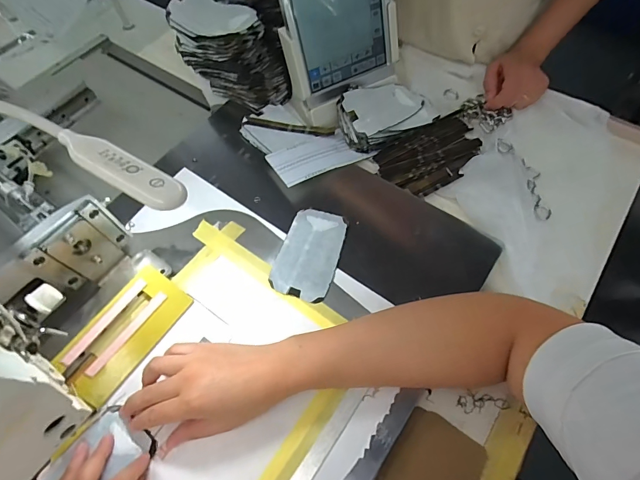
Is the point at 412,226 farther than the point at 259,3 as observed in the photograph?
No

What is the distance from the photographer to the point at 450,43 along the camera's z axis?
22.13 inches

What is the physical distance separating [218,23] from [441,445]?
0.569m

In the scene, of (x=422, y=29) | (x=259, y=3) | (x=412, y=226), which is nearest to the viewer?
(x=412, y=226)

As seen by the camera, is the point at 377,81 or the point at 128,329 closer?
the point at 128,329

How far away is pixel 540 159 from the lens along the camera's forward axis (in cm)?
52.1

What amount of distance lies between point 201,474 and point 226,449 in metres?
0.030

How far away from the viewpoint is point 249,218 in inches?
18.76

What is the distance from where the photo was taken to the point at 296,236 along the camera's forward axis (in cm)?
45.8

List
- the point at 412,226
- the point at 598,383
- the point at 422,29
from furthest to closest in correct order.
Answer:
the point at 422,29
the point at 412,226
the point at 598,383

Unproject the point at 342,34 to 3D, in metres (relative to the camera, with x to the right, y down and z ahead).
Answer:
(0.030, -0.274, 0.491)

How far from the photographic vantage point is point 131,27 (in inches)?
34.52

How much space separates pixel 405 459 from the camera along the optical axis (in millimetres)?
359

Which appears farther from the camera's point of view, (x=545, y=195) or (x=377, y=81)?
(x=377, y=81)

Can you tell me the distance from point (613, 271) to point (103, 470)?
1.754m

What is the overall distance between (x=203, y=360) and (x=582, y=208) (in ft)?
1.614

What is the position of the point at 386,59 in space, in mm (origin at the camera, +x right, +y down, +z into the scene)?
(96, -263, 534)

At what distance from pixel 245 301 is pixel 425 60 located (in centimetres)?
48.3

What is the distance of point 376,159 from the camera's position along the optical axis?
0.515 meters

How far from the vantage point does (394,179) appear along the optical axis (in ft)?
1.628

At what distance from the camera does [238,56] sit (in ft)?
1.634

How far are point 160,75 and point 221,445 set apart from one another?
59.1cm

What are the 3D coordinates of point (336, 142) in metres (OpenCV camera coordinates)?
(0.024, -0.140, 0.528)
